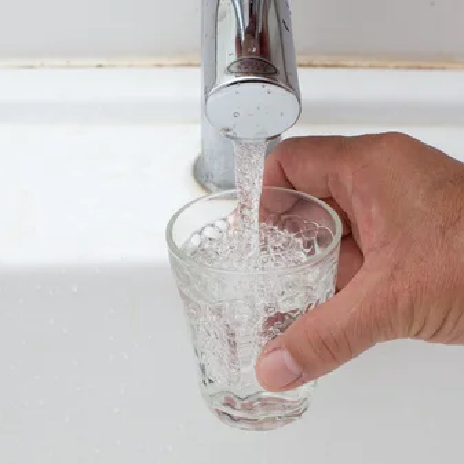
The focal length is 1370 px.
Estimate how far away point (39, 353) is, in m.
0.595
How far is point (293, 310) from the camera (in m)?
0.528
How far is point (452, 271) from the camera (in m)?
0.523
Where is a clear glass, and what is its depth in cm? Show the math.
Position in the image: (252, 298)
Opposite edges: (236, 424), (266, 187)
Size in the image = sqrt((266 - 236)^2 + (424 - 187)^2) = 239 px
Actual size: about 9.3 cm
Distance = focal length * actual size / size in the image = 1370 * 9.3 / 239 = 53.3 cm
